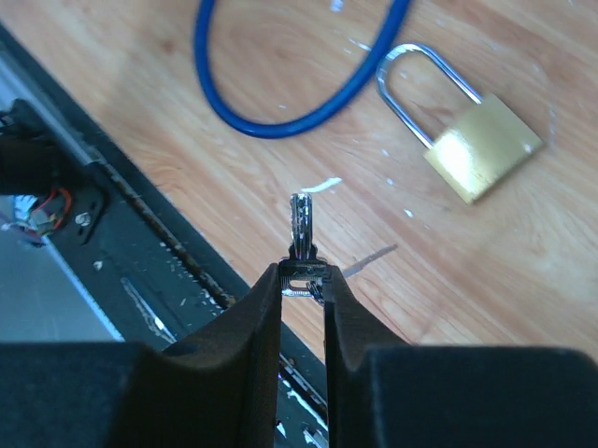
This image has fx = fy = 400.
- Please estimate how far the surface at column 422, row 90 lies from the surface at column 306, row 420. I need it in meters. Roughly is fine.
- 0.27 m
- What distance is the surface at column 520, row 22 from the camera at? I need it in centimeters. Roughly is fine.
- 24 cm
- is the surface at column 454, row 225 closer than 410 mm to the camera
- yes
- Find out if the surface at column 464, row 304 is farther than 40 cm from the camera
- no
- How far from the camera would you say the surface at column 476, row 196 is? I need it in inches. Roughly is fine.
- 10 in
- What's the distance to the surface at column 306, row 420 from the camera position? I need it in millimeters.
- 333 mm
